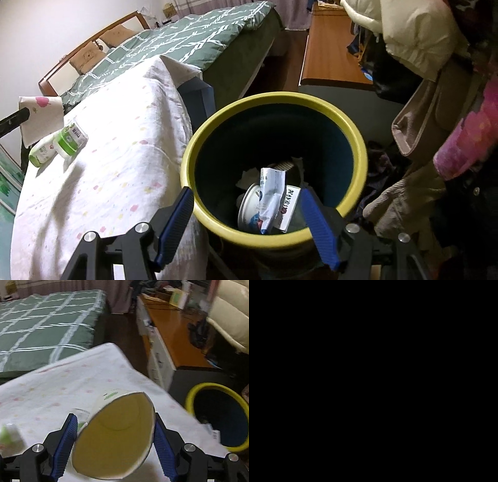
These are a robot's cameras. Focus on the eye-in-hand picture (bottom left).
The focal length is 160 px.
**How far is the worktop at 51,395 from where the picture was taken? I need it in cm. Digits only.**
29.3

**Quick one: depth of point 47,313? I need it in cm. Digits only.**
117.2

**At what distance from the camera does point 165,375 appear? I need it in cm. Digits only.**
86.7

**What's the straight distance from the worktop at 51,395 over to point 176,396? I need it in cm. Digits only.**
69.7

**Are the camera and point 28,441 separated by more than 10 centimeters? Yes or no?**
yes

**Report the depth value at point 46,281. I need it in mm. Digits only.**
2263

